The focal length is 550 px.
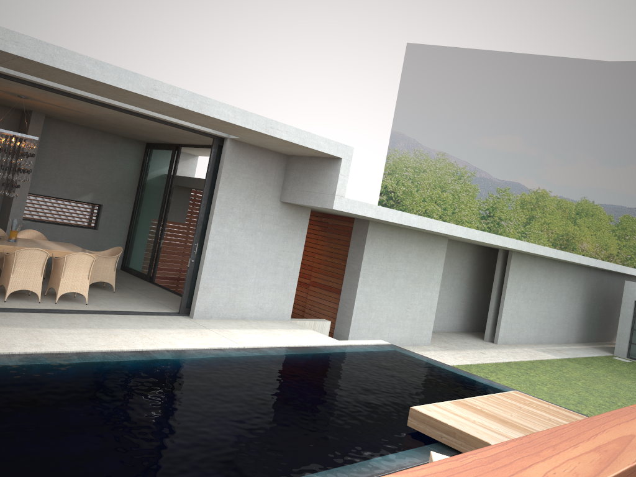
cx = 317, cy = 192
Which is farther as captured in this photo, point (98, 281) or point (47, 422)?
point (98, 281)

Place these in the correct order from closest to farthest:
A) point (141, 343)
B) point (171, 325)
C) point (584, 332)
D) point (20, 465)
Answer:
point (20, 465), point (141, 343), point (171, 325), point (584, 332)

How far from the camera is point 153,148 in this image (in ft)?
44.5

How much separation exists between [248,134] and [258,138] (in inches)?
10.3

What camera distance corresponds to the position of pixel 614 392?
13251 millimetres

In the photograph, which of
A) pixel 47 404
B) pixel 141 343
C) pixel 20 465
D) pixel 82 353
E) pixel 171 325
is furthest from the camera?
pixel 171 325

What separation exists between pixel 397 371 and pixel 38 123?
28.6 feet

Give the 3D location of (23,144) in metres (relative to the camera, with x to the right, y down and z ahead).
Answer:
(-4.99, -0.81, 9.29)

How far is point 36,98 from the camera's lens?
9.38 m

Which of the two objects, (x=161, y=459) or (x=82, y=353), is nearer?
(x=161, y=459)

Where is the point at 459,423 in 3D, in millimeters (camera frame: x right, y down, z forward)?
(1493, 2446, 5800)

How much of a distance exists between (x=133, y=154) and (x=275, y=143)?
5702 mm

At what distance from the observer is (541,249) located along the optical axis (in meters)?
15.5

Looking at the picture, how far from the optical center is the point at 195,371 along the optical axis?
6721mm

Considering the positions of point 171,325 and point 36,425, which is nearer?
point 36,425

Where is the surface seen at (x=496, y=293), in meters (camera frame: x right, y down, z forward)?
(5.74, 3.25, 17.65)

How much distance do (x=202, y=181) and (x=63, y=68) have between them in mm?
6599

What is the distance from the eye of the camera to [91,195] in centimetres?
1305

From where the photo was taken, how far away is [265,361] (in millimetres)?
7776

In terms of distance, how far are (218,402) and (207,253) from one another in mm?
4207

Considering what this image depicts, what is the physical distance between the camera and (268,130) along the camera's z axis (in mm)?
8568

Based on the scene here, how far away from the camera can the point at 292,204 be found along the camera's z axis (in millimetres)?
11009

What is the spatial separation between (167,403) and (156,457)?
1202mm
